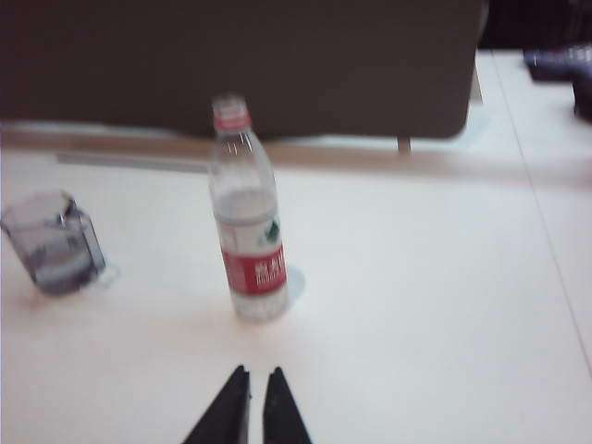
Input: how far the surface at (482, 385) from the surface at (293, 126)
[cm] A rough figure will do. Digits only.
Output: 58
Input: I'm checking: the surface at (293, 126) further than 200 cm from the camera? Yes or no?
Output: no
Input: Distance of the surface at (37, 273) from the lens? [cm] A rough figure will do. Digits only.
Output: 50
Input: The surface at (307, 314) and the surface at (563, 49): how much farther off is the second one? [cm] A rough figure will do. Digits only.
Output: 68
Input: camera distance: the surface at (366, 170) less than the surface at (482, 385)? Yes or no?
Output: no
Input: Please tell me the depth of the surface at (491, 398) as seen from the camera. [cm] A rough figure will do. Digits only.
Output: 37
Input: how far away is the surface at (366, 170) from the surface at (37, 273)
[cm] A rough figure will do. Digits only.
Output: 51
